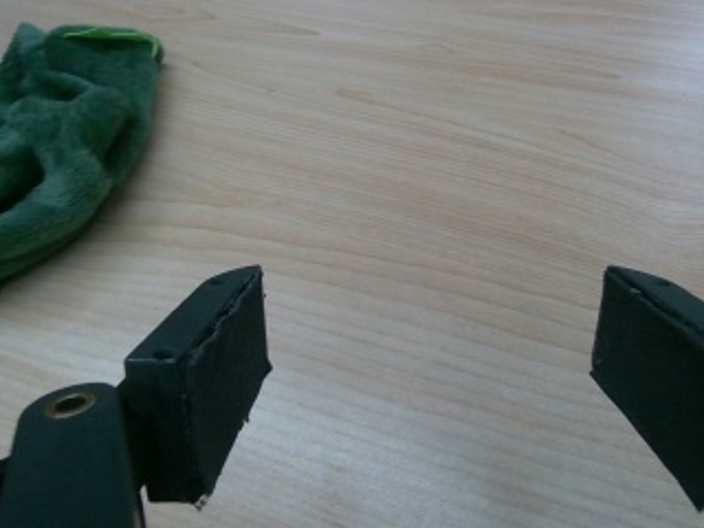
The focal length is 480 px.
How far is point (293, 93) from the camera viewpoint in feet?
0.834

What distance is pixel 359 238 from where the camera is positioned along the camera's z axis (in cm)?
19.0

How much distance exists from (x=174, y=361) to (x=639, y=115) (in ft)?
0.803

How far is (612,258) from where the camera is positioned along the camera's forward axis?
175mm

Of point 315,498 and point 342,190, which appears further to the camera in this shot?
point 342,190

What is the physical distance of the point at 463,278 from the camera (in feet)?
0.575

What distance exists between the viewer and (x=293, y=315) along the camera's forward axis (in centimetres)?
17.1

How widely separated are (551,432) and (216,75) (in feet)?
0.796

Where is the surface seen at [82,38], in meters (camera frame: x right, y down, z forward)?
(-0.134, -0.113, 0.249)

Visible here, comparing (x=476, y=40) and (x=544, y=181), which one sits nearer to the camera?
(x=544, y=181)

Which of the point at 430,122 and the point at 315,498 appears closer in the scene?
the point at 315,498

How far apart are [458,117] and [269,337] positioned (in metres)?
0.143

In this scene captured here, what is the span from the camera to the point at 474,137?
223mm

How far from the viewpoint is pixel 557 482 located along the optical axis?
130 millimetres

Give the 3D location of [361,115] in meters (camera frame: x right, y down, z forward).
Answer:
(0.005, -0.074, 0.239)

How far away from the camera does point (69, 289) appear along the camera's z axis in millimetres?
187

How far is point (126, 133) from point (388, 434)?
0.168 meters
